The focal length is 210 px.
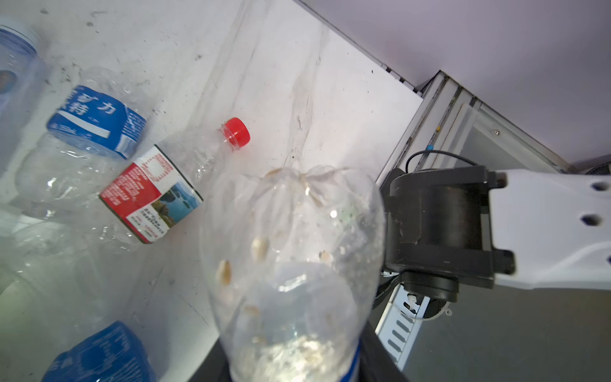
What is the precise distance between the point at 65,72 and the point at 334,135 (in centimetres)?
35.4

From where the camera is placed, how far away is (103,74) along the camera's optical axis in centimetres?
27.7

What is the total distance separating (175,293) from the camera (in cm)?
22.4

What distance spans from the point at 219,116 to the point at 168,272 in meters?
0.186

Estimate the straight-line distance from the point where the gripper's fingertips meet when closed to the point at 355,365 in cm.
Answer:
3.4

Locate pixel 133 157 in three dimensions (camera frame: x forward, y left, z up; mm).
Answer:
(255, 197, 34)

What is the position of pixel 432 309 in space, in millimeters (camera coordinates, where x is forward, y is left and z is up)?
(264, -164, -140)

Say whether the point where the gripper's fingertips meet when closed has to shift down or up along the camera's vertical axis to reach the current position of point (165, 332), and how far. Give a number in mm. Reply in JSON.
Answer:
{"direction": "down", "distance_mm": 83}

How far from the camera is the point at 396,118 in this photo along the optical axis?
0.338 meters

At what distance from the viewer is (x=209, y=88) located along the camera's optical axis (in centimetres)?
29.6

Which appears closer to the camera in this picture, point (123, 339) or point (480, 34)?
point (123, 339)

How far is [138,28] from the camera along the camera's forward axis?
0.996 feet

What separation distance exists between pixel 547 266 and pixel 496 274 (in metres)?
0.020

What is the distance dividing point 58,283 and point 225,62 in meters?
0.306

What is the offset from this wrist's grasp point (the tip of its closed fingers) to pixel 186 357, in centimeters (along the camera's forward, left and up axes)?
(11.6, 11.1, -10.5)

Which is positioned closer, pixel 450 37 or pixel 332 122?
pixel 332 122

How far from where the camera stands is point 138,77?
0.284 meters

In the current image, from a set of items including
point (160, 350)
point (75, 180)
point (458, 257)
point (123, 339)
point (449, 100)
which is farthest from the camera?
point (449, 100)

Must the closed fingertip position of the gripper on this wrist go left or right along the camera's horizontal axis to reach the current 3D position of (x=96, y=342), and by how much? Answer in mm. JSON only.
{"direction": "left", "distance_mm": 149}

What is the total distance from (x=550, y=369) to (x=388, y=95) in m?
0.396

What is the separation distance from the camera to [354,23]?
0.403 metres

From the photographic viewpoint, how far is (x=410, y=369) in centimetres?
24.2

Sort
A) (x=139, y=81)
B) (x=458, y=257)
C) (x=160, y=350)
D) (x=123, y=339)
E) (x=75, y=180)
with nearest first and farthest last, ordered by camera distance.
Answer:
(x=458, y=257), (x=123, y=339), (x=160, y=350), (x=75, y=180), (x=139, y=81)

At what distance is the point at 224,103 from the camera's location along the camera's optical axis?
0.965ft

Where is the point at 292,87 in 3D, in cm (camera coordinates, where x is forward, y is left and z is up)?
(32.0, 1.1, 14.0)

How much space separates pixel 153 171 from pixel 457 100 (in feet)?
1.525

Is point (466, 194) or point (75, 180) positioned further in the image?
point (75, 180)
